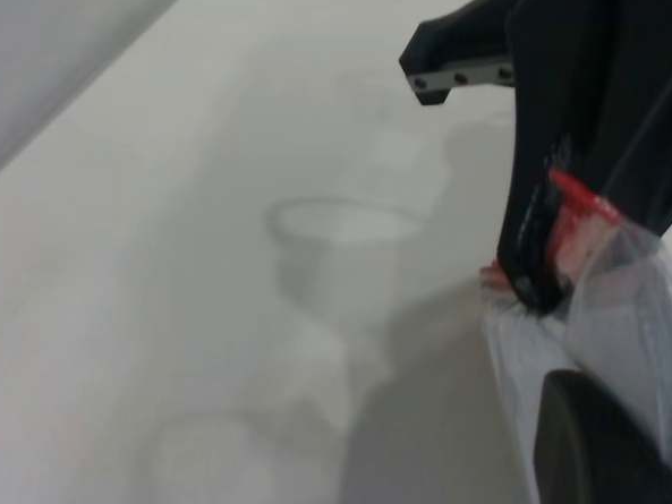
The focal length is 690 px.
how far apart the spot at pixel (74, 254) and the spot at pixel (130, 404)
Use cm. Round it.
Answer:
9 cm
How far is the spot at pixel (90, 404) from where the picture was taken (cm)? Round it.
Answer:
27 cm
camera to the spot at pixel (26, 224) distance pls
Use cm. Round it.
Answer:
33 cm
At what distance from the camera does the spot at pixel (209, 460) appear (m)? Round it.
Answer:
0.26 m
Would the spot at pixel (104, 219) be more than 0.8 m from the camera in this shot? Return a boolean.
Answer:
false
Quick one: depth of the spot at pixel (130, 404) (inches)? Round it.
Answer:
11 in
